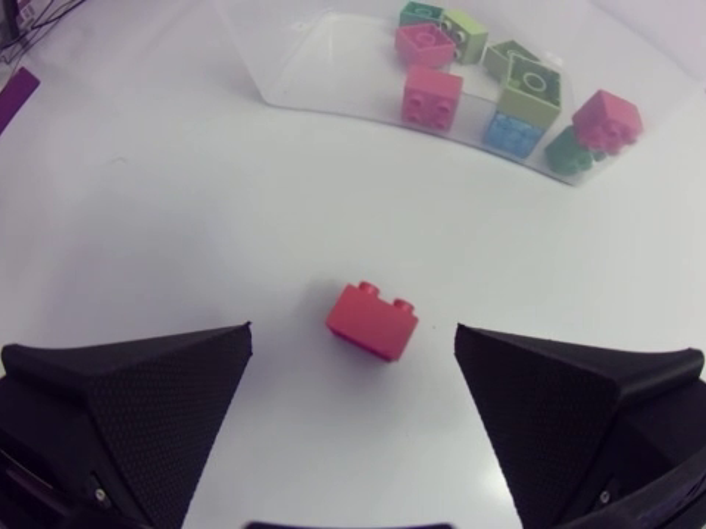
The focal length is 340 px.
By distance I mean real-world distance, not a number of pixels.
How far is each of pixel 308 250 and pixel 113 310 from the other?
125 millimetres

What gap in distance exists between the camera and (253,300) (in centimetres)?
16.2

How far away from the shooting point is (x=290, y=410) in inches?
5.71

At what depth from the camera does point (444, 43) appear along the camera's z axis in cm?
12.4

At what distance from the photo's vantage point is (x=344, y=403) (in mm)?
146

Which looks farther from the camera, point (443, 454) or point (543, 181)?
point (543, 181)

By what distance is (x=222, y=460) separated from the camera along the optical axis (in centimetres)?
13.6

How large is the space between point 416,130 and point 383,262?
0.089m

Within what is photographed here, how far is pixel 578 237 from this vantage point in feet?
0.548

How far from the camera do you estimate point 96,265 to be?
0.172 meters

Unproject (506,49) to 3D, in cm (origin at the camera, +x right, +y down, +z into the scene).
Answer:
(6.7, -9.3, 11.2)

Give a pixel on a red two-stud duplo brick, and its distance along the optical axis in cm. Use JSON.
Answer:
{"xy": [374, 319], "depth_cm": 12.6}

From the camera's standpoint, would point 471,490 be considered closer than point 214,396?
No

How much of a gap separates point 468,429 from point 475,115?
163 mm

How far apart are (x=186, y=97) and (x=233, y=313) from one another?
0.177 meters

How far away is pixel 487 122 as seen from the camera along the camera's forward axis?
163 mm

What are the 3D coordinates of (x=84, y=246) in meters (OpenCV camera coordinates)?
(-0.185, -0.010, 0.176)
